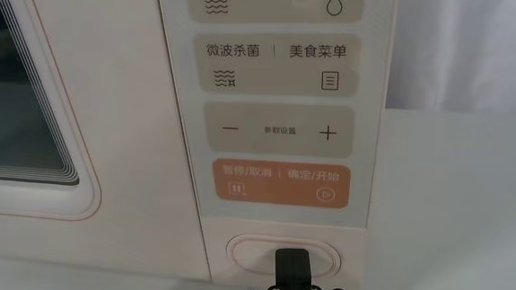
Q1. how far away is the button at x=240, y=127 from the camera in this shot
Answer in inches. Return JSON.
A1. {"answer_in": 5.6}

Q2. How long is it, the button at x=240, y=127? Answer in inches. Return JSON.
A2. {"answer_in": 2.3}

